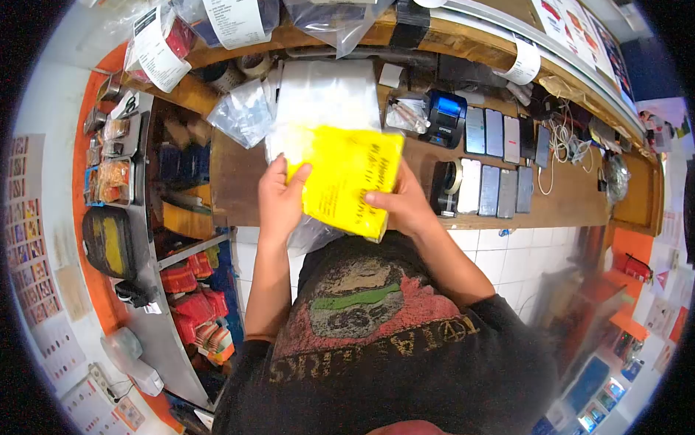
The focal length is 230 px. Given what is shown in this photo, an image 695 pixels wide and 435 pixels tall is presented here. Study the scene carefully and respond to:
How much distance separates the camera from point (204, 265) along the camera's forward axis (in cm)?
134.3

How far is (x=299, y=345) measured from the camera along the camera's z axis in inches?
9.04

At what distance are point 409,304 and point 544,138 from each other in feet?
2.779

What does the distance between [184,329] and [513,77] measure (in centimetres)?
179.1

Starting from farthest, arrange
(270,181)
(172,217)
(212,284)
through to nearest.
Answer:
(212,284), (172,217), (270,181)

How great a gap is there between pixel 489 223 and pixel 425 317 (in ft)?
1.871

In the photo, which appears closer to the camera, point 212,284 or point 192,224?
point 192,224

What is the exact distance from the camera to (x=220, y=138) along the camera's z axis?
62.0cm

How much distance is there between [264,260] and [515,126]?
842 mm

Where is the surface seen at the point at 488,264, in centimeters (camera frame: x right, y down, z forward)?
(112.6, 38.5, 153.9)

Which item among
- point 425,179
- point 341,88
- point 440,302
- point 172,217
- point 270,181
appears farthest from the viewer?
point 172,217

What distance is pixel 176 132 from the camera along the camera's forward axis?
1.026m

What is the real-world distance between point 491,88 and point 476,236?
3.737 ft

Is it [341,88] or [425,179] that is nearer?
[341,88]

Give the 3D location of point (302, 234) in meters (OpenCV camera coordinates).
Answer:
(-0.092, 0.035, 0.455)

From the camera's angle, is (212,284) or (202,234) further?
(212,284)

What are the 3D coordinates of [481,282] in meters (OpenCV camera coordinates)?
(0.242, 0.120, 0.348)

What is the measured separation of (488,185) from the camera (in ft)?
2.029

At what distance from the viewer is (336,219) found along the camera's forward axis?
32.5 cm

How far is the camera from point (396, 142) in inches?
11.05

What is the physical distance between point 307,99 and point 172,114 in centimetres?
109.3

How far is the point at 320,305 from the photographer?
291 mm

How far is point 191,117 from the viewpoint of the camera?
1041 mm
